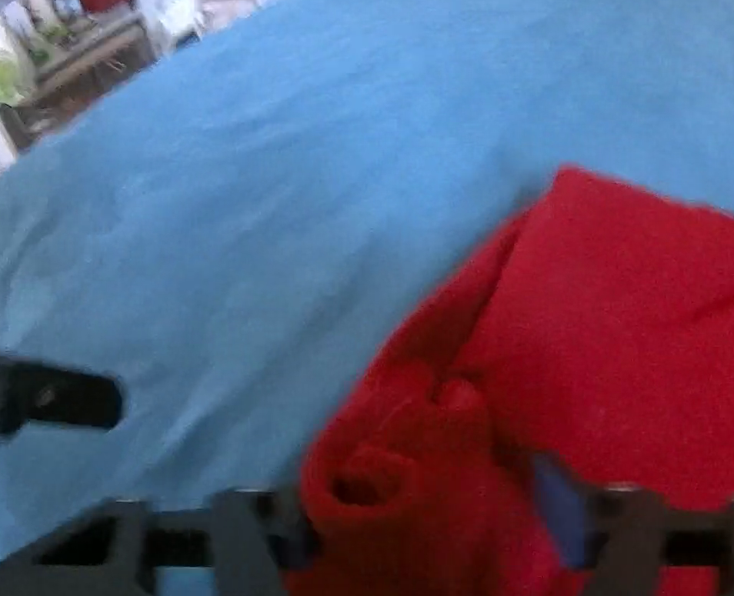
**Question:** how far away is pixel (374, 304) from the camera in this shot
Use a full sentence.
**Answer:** From where the picture was taken, pixel (374, 304) is about 11.0 inches away.

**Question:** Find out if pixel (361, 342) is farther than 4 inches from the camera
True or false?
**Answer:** True.

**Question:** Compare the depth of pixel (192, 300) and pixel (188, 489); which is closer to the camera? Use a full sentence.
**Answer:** Between pixel (192, 300) and pixel (188, 489), the one closer to the camera is pixel (188, 489).

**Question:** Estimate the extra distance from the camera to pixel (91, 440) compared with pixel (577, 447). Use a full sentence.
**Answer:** The depth of pixel (91, 440) minus the depth of pixel (577, 447) comes out to 3.1 inches.

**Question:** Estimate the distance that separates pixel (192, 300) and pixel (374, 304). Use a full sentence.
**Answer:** Pixel (192, 300) and pixel (374, 304) are 4.0 inches apart.

